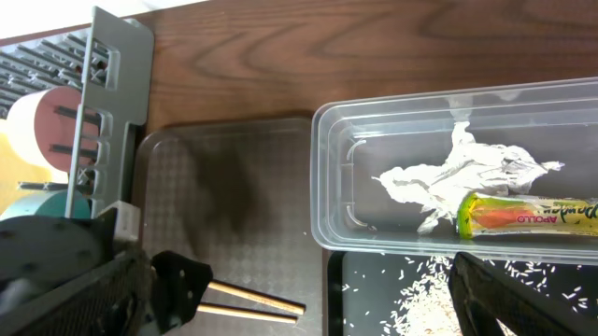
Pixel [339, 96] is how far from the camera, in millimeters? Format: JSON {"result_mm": 385}
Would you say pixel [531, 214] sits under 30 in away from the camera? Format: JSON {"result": true}
